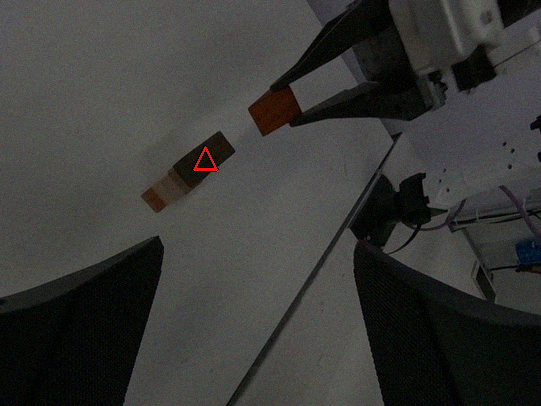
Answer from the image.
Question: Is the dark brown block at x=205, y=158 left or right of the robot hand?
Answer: left

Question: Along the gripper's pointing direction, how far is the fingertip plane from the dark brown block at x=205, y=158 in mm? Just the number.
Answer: 177

